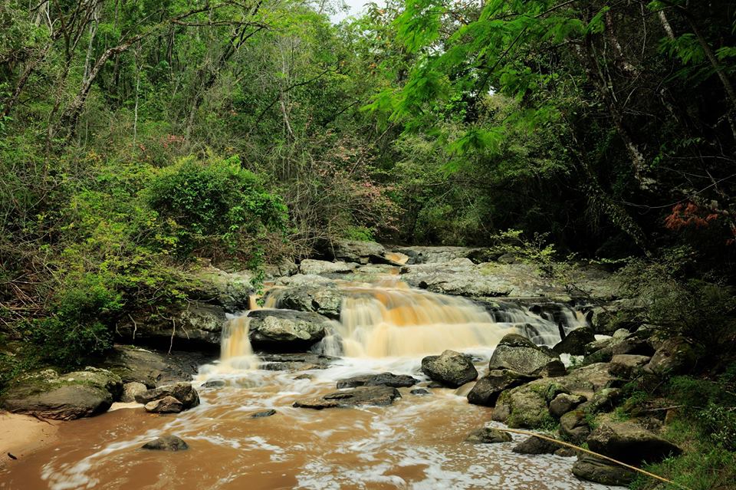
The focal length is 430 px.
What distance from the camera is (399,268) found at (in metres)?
18.4

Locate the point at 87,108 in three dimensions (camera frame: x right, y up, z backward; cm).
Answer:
(-881, 429, -1342)

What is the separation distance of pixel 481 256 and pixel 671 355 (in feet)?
44.4

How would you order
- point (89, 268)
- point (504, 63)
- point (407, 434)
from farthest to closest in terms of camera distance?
point (89, 268) > point (407, 434) > point (504, 63)

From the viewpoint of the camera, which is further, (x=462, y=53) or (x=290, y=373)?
(x=290, y=373)

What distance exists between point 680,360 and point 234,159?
9.86 m

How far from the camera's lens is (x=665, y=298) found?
5.83m

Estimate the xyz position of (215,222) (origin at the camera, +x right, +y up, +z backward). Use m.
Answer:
(-3.65, 0.53, -10.17)

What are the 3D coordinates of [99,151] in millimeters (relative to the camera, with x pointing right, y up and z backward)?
(-8391, 2921, -13328)

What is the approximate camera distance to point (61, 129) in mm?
10547

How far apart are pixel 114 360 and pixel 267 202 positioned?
4.61m

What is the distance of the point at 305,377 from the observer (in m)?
8.55

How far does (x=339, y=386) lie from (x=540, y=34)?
6.45 m

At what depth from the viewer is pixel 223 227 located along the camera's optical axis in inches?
404

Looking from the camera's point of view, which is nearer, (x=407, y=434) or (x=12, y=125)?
(x=407, y=434)

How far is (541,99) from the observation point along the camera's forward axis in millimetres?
8805

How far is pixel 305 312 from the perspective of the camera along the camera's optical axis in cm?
1153

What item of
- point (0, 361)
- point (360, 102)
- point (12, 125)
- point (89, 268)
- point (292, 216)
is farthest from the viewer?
point (360, 102)

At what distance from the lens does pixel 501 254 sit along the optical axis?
18609mm

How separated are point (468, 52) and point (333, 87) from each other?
17722 mm

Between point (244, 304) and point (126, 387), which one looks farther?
point (244, 304)

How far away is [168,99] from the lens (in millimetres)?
17812

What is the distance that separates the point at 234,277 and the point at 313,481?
8612 millimetres
